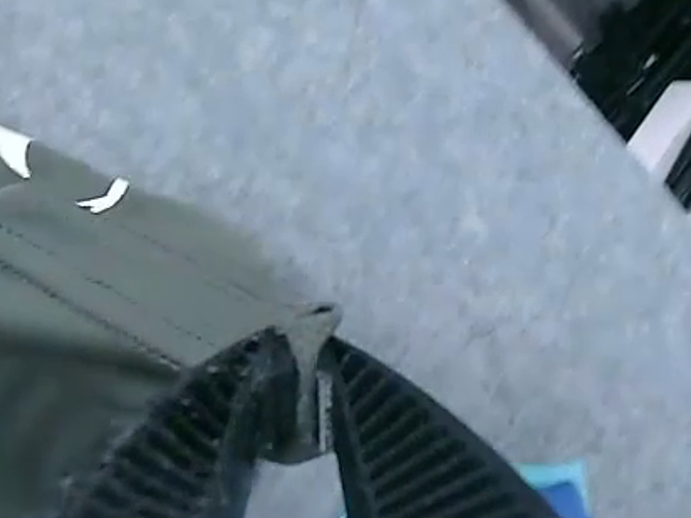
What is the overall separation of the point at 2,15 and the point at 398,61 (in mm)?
177

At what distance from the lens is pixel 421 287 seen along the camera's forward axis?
0.36m

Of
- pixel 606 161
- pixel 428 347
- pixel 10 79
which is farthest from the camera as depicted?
pixel 606 161

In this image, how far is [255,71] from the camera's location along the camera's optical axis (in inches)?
13.68

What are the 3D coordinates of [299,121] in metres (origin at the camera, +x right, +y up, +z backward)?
(-0.021, 0.064, -0.352)

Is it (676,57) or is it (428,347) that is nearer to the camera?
(428,347)

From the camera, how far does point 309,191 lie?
1.145ft

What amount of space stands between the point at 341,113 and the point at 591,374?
0.18 metres

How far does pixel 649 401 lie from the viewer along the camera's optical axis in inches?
15.60

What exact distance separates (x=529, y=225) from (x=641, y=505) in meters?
0.15

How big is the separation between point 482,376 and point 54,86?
0.23 m

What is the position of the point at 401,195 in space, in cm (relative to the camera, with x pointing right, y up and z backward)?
(2.7, 3.1, -36.5)

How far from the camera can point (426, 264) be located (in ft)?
1.20

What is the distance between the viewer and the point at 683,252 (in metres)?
0.41

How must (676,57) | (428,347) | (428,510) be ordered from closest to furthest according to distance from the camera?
(428,510)
(428,347)
(676,57)

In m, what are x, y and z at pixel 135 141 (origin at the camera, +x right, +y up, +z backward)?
(-0.090, 0.050, -0.324)

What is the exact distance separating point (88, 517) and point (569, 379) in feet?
1.08

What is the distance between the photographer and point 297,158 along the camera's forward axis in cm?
34.9

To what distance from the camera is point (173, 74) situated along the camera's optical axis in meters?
0.33

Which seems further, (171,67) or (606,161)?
(606,161)

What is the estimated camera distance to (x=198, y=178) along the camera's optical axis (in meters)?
0.33

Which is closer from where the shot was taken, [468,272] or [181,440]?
[181,440]

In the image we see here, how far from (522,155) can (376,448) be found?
12.27 inches
